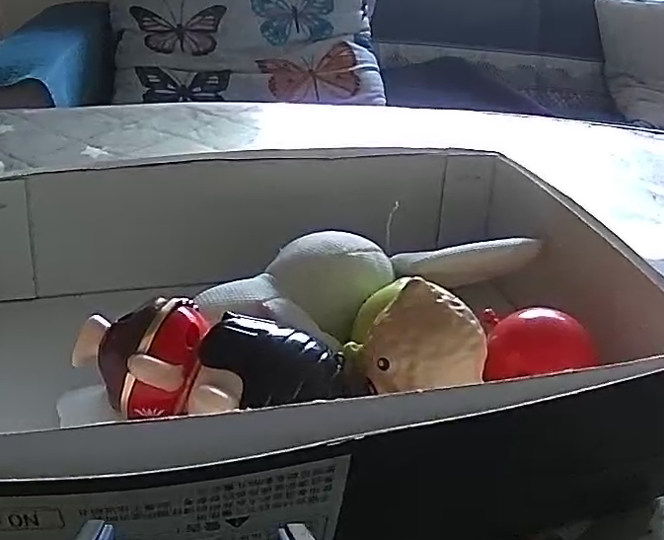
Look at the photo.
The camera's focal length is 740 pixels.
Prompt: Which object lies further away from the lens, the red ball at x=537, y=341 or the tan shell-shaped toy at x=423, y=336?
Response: The red ball.

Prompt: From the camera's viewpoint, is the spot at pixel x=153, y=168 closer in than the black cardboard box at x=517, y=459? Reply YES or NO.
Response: NO.

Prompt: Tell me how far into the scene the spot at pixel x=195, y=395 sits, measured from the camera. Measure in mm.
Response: Approximately 214 millimeters.

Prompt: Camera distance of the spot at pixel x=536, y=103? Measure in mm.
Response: Approximately 1841 millimeters.

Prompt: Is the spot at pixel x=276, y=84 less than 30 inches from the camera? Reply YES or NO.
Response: NO.

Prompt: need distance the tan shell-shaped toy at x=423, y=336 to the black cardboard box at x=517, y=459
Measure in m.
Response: Approximately 0.05 meters.

